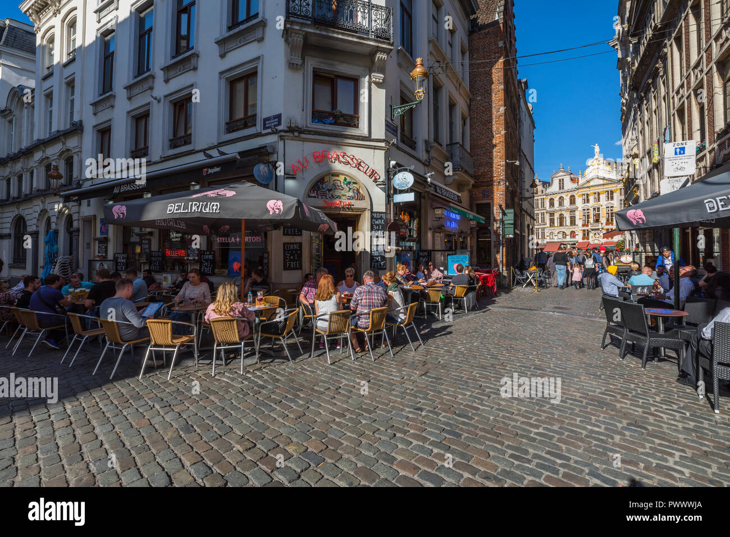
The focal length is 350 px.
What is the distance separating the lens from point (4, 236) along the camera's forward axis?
73.3 ft

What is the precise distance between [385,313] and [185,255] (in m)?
9.30

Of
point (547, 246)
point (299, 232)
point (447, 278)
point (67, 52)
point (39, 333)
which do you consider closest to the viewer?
point (39, 333)

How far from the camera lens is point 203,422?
11.6ft

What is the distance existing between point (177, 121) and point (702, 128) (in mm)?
19572

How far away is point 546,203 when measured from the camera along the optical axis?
227 ft

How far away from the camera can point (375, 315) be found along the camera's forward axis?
19.3 feet

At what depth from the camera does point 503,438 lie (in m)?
3.20

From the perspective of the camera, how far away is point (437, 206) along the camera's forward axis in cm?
1427

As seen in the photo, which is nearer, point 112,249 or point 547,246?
point 112,249

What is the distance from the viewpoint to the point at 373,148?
11055mm

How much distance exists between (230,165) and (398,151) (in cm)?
549

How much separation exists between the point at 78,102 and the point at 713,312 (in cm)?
2405

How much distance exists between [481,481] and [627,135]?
142ft

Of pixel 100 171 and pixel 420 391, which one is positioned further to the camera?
pixel 100 171

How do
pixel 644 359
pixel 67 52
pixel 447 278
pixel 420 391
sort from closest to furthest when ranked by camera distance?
pixel 420 391
pixel 644 359
pixel 447 278
pixel 67 52

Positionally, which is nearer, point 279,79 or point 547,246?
point 279,79

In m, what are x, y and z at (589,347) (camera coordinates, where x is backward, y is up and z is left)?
(-6.49, -1.46, -4.12)

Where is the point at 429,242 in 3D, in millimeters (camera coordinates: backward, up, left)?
(-14281, 1053, -2592)

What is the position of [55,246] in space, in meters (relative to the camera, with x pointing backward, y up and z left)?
(-16.44, 1.00, 14.37)

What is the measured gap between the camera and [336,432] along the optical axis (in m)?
3.32

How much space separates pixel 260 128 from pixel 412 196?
4.94m

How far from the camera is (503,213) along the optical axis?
19500 millimetres
